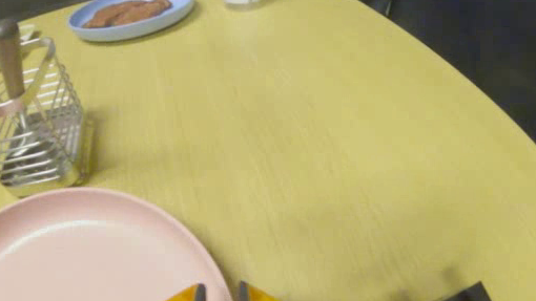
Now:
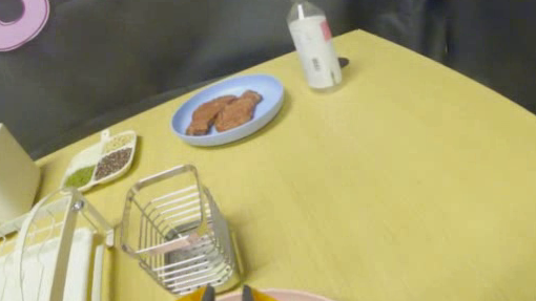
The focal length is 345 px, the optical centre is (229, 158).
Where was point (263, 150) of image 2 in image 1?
[152, 52]
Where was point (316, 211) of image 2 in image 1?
[185, 119]
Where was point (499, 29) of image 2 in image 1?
[451, 3]
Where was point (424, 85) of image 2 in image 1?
[348, 23]
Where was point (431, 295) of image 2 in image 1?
[300, 234]
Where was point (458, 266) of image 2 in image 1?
[341, 206]
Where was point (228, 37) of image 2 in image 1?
out of view
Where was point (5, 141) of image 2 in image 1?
out of view
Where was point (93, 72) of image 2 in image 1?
out of view
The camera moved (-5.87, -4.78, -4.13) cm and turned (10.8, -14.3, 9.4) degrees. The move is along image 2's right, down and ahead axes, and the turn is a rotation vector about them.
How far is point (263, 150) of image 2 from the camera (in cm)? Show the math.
In image 1: (152, 52)
Lens distortion: too large to triangulate
Estimated depth ≈ 49.9 cm
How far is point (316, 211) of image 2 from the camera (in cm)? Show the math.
In image 1: (185, 119)
Lens distortion: too large to triangulate
Estimated depth ≈ 37.0 cm
